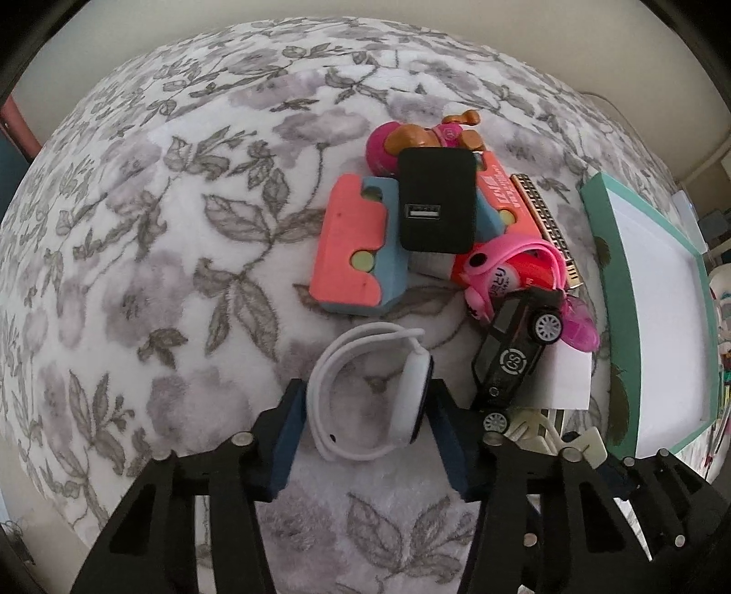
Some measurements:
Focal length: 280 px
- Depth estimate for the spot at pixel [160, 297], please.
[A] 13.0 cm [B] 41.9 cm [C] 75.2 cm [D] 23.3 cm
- A
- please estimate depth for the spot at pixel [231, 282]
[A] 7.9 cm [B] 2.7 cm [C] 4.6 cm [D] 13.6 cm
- D
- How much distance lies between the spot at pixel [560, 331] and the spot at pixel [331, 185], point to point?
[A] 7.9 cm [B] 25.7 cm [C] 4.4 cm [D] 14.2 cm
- D
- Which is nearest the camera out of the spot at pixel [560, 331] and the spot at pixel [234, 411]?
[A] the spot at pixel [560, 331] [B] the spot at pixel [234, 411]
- A
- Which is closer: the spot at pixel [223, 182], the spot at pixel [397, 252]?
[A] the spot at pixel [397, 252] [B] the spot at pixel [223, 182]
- A
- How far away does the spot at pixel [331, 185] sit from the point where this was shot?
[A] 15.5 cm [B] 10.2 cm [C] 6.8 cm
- A
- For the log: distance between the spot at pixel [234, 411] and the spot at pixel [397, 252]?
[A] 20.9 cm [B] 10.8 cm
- B
